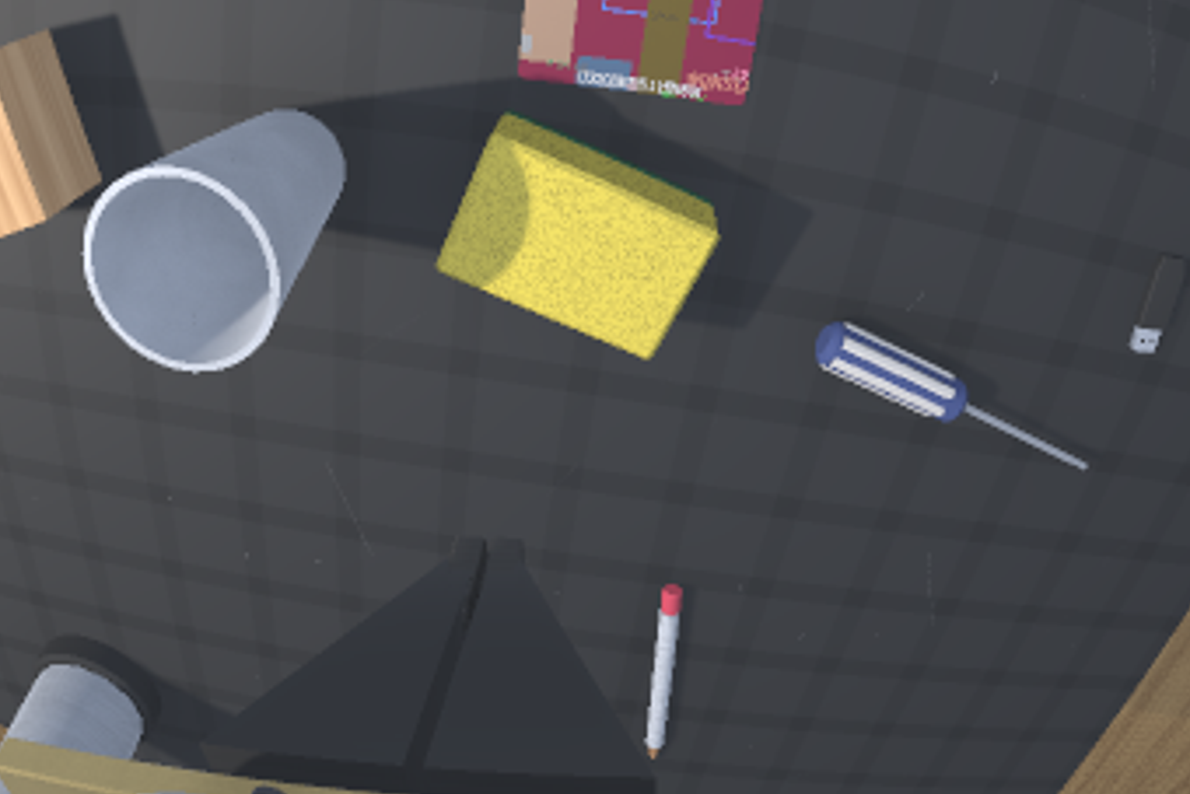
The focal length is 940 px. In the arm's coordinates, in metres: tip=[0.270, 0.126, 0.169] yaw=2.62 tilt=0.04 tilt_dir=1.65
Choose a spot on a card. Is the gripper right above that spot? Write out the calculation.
Card: at (638, 22)
Spot straight below the gripper: (573, 180)
Error right in the picture ≈ 0.023 m
Error up in the picture ≈ 0.049 m
Picture right, in the arm's axes = (cos(yaw), sin(yaw)) = (cos(2.62), sin(2.62)) = (-0.867, 0.498)
Picture up, in the arm's axes = (-sin(yaw), cos(yaw)) = (-0.498, -0.867)
Move = error right · picture right + error up · picture up = 0.023 · (-0.867, 0.498) + 0.049 · (-0.498, -0.867) = (-0.044, -0.031) m
Target = tip + move = (0.270, 0.126) + (-0.044, -0.031) = (0.226, 0.095) m
Length of the move = √((-0.044)² + (-0.031)²) = 0.054 m
Lined up (within 0.02 m)? 0.054 ≥ 0.02, so no
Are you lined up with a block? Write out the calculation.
Block: at (5, 138)
Spot straight below the gripper: (573, 180)
Error right in the picture ≈ -0.221 m
Error up in the picture ≈ 0.034 m
Picture right, in the arm's axes = (cos(yaw), sin(yaw)) = (cos(2.62), sin(2.62)) = (-0.867, 0.498)
Picture up, in the arm's axes = (-sin(yaw), cos(yaw)) = (-0.498, -0.867)
Move = error right · picture right + error up · picture up = -0.221 · (-0.867, 0.498) + 0.034 · (-0.498, -0.867) = (0.175, -0.140) m
Target = tip + move = (0.270, 0.126) + (0.175, -0.140) = (0.445, -0.014) m
Length of the move = √(0.175² + (-0.140)²) = 0.224 m
Lined up (within 0.02 m)? 0.224 ≥ 0.02, so no
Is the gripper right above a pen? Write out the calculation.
Pen: at (663, 666)
Spot straight below the gripper: (573, 180)
Error right in the picture ≈ 0.034 m
Error up in the picture ≈ -0.274 m
Picture right, in the arm's axes = (cos(yaw), sin(yaw)) = (cos(2.62), sin(2.62)) = (-0.867, 0.498)
Picture up, in the arm's axes = (-sin(yaw), cos(yaw)) = (-0.498, -0.867)
Move = error right · picture right + error up · picture up = 0.034 · (-0.867, 0.498) + (-0.274) · (-0.498, -0.867) = (0.107, 0.254) m
Target = tip + move = (0.270, 0.126) + (0.107, 0.254) = (0.377, 0.380) m
Length of the move = √(0.107² + 0.254²) = 0.276 m
Lined up (within 0.02 m)? 0.276 ≥ 0.02, so no
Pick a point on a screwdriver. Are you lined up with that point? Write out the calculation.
Screwdriver: at (908, 379)
Spot straight below the gripper: (573, 180)
Error right in the picture ≈ 0.136 m
Error up in the picture ≈ -0.092 m
Picture right, in the arm's axes = (cos(yaw), sin(yaw)) = (cos(2.62), sin(2.62)) = (-0.867, 0.498)
Picture up, in the arm's axes = (-sin(yaw), cos(yaw)) = (-0.498, -0.867)
Move = error right · picture right + error up · picture up = 0.136 · (-0.867, 0.498) + (-0.092) · (-0.498, -0.867) = (-0.072, 0.147) m
Target = tip + move = (0.270, 0.126) + (-0.072, 0.147) = (0.198, 0.273) m
Length of the move = √((-0.072)² + 0.147²) = 0.164 m
Lined up (within 0.02 m)? 0.164 ≥ 0.02, so no
